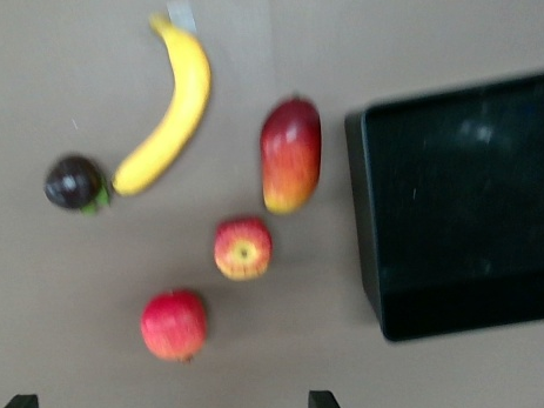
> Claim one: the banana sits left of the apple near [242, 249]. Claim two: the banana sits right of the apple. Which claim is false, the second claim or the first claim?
the second claim
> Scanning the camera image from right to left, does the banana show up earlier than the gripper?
no
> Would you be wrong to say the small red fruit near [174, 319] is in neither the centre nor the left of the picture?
yes
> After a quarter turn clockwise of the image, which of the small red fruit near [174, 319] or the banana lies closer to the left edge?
the small red fruit
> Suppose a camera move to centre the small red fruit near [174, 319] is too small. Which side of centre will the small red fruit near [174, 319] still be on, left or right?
left
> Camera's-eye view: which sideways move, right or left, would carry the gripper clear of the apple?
left
